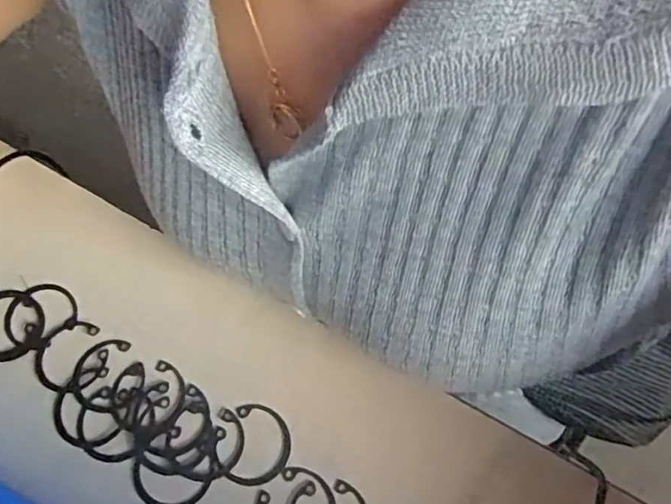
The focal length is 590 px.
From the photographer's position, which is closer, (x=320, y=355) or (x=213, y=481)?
(x=213, y=481)

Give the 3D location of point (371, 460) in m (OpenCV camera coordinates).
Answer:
(0.016, 0.095, 0.271)

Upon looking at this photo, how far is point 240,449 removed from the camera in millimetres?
270

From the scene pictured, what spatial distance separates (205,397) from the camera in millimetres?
280

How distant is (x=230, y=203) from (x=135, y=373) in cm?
10.3

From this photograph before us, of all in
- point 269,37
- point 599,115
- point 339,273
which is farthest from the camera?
point 339,273

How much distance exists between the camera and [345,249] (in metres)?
0.228

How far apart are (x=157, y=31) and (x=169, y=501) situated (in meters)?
0.196

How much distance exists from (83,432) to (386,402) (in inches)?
5.66

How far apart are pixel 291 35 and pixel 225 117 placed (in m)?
0.037

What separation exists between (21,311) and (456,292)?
0.221m

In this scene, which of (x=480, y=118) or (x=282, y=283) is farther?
(x=282, y=283)

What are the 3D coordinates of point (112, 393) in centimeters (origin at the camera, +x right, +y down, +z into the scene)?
(-10.8, 6.8, 27.8)

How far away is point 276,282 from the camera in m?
0.269

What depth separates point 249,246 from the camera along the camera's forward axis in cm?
25.7

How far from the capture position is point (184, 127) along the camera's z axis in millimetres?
183

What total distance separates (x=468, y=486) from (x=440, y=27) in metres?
0.205

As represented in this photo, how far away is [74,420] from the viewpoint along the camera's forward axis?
0.271 metres

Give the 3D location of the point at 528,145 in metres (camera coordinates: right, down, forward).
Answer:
(0.052, -0.029, 0.164)

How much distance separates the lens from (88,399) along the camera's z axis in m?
0.276

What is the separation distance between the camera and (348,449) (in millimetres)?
272

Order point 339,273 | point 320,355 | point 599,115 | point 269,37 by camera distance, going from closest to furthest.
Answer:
1. point 599,115
2. point 269,37
3. point 339,273
4. point 320,355
